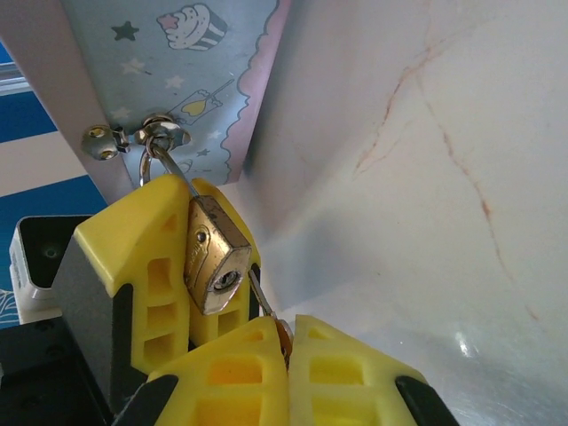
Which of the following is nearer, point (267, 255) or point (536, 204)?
point (536, 204)

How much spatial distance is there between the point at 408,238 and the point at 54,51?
0.351 feet

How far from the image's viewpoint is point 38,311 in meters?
0.162

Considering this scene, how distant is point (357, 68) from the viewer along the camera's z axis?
0.311 ft

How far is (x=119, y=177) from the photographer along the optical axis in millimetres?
157

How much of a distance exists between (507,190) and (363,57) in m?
0.049

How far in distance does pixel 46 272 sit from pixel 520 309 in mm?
183

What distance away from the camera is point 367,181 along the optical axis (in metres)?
0.107

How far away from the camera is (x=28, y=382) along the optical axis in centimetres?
12.1

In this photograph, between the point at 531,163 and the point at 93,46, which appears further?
the point at 93,46

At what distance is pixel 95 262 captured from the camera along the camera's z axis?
4.00 inches

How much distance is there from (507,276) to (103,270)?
0.332 feet

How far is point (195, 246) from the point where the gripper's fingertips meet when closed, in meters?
0.039

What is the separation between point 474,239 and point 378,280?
4.7 centimetres

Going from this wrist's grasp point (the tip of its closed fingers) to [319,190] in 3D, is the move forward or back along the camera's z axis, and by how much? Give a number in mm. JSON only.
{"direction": "forward", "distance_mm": 44}

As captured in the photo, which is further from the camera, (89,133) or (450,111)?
(89,133)

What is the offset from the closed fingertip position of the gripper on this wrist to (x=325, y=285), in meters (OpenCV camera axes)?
(0.019, 0.000, 0.070)

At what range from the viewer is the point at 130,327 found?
9.9cm

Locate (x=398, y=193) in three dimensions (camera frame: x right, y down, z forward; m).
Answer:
(0.032, -0.005, 0.095)

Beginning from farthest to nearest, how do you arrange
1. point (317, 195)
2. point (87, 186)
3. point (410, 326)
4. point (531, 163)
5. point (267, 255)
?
1. point (87, 186)
2. point (267, 255)
3. point (317, 195)
4. point (410, 326)
5. point (531, 163)

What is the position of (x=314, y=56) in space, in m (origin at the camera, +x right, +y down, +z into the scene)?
(0.010, -0.051, 0.112)

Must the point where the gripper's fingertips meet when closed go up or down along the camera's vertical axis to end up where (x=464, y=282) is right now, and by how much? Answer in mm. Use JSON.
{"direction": "up", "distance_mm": 17}

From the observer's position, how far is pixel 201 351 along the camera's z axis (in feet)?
0.240

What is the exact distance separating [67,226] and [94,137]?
7.9cm

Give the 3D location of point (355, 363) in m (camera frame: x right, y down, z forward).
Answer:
(0.015, 0.031, 0.071)

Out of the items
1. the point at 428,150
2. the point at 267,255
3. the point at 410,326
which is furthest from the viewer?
the point at 267,255

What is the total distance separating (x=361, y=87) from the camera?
0.096 m
